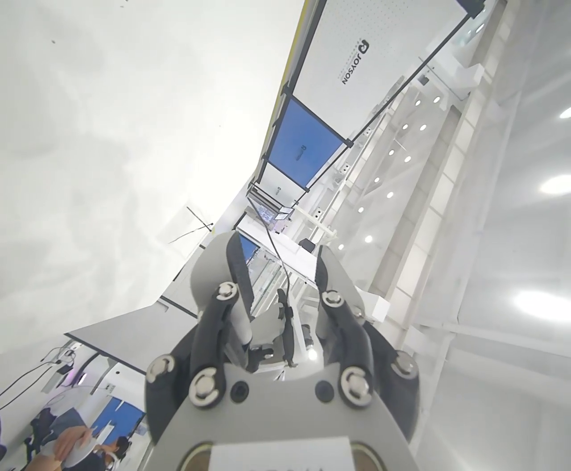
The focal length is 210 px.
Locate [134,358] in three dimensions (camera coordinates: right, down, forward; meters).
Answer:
(-0.765, 0.562, 1.020)

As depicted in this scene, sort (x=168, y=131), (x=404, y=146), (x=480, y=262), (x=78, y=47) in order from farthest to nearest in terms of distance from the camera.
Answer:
(x=404, y=146) → (x=480, y=262) → (x=168, y=131) → (x=78, y=47)

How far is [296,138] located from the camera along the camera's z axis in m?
2.650

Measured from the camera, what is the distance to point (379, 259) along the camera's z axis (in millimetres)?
5405

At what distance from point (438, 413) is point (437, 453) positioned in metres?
0.685

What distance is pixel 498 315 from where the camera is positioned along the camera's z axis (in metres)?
3.741

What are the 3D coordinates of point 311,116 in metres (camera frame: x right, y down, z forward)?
(0.323, -1.516, 2.284)

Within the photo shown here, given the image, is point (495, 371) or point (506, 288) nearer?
point (495, 371)

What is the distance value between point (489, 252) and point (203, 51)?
6026mm

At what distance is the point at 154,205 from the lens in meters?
0.289

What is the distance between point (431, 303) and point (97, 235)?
6.087 meters

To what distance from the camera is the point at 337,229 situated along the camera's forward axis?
701.7 centimetres

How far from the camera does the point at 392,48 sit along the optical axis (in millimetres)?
1510

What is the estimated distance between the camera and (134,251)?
314 mm

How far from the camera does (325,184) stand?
697.5 cm

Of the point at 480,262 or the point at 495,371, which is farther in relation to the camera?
the point at 480,262

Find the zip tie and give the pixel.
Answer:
(272, 243)

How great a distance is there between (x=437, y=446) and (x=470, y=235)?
440.2 cm
